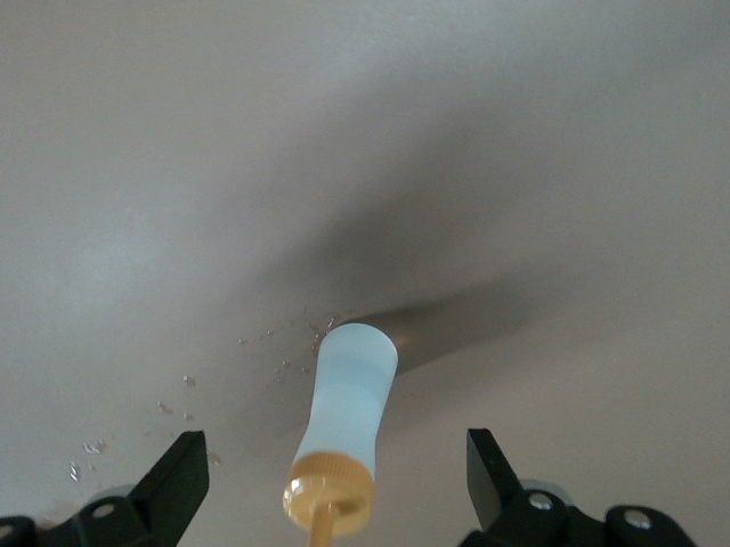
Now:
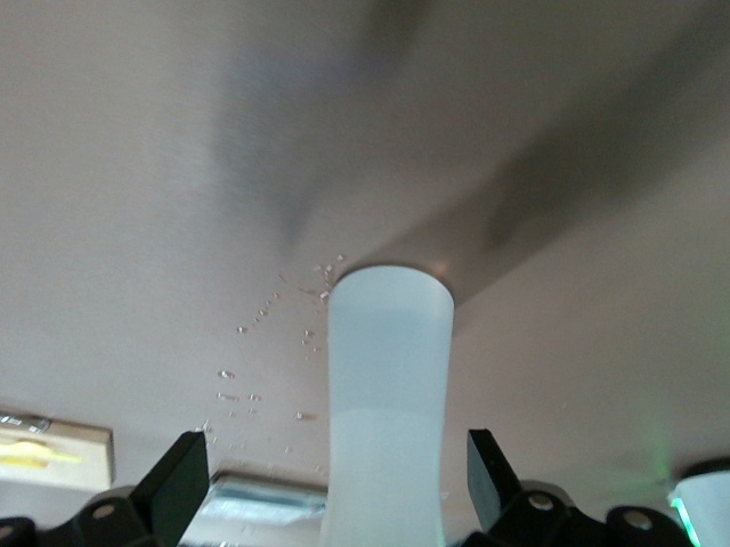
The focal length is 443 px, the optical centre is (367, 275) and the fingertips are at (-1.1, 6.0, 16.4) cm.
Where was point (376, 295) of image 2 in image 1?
[361, 341]
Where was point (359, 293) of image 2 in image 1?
[350, 338]
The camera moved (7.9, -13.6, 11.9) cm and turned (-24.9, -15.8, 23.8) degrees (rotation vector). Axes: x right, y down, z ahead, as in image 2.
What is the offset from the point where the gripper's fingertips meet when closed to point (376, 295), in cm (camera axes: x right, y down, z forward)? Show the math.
Same point in image 1: (361, 341)
Lens distortion: small
Corrected for the turn = (361, 341) rotated by (24.9, 15.8, -23.8) degrees = (473, 117)
Disparity in y = 117 − 295 = -178 px
Pixels from centre = 117 − 275 = -158 px
Depth = (focal length × move down − pixels from centre × move ahead) / disparity = (443 × (-13.6) − (-158) × 11.9) / (-178) = (-6024.8 − (-1880.2)) / (-178) = -4144.6 / (-178) = 23.3 cm
Right of the camera = (x − centre x) × depth / focal length = (376 − 367) × 23.3 / 443 = 0.5 cm
Down from the camera = (y − centre y) × depth / focal length = (295 − 275) × 23.3 / 443 = 1.1 cm
Offset = (right, down, depth) − fingertips = (0.5, 1.1, 23.3) − (-1.1, 6.0, 16.4) = (1.6, -4.9, 6.9) cm
Between the fingers? no
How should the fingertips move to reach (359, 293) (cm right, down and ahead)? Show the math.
Same point in image 1: (350, 338)
Lens distortion: small
Corrected for the turn = (350, 338) rotated by (24.9, 15.8, -23.8) degrees = (461, 119)
Disparity in y = 119 − 293 = -174 px
Pixels from centre = 119 − 275 = -156 px
Depth = (focal length × move down − pixels from centre × move ahead) / disparity = (443 × (-13.6) − (-156) × 11.9) / (-174) = (-6024.8 − (-1856.4)) / (-174) = -4168.4 / (-174) = 24.0 cm
Right of the camera = (x − centre x) × depth / focal length = (359 − 367) × 24.0 / 443 = -0.4 cm
Down from the camera = (y − centre y) × depth / focal length = (293 − 275) × 24.0 / 443 = 1.0 cm
Offset = (right, down, depth) − fingertips = (-0.4, 1.0, 24.0) − (-1.1, 6.0, 16.4) = (0.7, -5.0, 7.6) cm
Between the fingers? no
